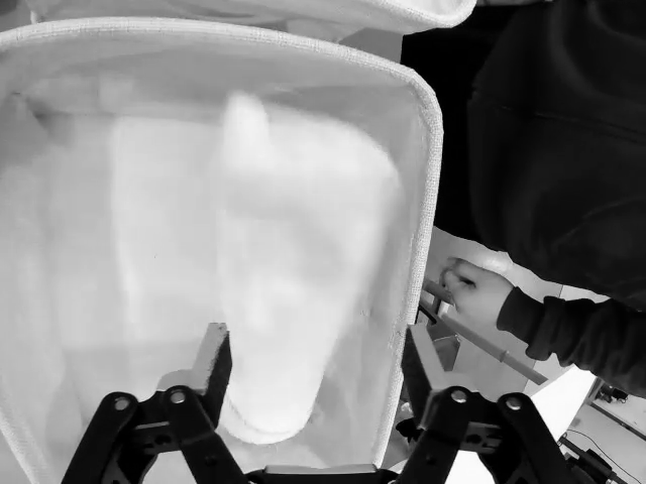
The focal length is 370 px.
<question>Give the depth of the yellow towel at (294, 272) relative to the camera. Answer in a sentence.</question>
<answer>The yellow towel at (294, 272) has a depth from the camera of 21.3 centimeters.</answer>
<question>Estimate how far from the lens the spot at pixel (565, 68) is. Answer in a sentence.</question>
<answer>The distance from the camera to the spot at pixel (565, 68) comes out to 27.2 centimeters.</answer>
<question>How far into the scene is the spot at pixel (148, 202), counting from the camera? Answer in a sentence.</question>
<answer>From the look of it, the spot at pixel (148, 202) is 22.0 centimeters from the camera.</answer>
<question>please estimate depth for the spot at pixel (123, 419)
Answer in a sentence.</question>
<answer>The spot at pixel (123, 419) lies at roughly 7.9 centimeters from the camera.</answer>
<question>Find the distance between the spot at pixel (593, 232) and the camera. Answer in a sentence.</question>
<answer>The distance from the camera to the spot at pixel (593, 232) comes out to 29.3 centimeters.</answer>
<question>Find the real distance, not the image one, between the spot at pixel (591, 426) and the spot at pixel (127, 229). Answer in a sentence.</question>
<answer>In the real scene, the spot at pixel (591, 426) and the spot at pixel (127, 229) are separated by 630.7 centimeters, point to point.</answer>
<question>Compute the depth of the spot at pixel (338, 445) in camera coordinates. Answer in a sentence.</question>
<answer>The spot at pixel (338, 445) appears at a camera distance of 26.1 centimeters.</answer>
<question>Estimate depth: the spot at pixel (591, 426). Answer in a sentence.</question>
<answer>The spot at pixel (591, 426) sits 400.7 centimeters from the camera.</answer>
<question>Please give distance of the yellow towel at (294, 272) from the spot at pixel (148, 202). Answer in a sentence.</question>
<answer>The real-world distance between the yellow towel at (294, 272) and the spot at pixel (148, 202) is approximately 10.8 centimeters.</answer>
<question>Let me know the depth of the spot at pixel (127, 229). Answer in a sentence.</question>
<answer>Seen from the camera, the spot at pixel (127, 229) lies at a depth of 21.8 centimeters.</answer>
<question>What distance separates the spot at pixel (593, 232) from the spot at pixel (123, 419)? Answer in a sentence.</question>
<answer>A straight line from the spot at pixel (593, 232) to the spot at pixel (123, 419) would be 39.0 centimeters long.</answer>
